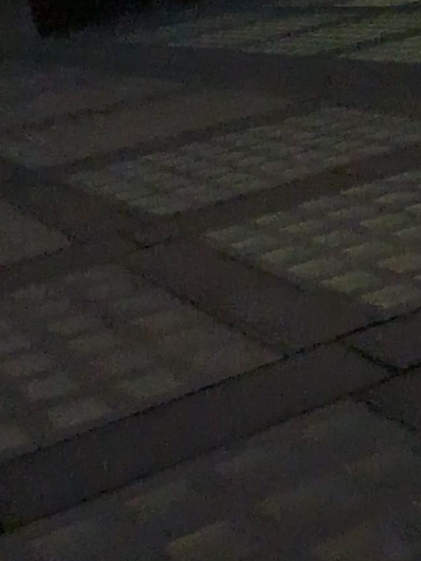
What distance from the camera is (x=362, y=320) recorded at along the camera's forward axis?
3.67m

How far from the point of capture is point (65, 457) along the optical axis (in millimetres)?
3082

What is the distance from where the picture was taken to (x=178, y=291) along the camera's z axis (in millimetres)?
4282

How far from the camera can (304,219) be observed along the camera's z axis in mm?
4929

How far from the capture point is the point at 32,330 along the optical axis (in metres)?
4.13

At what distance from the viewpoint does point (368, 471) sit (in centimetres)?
273

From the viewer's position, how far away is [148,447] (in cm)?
306
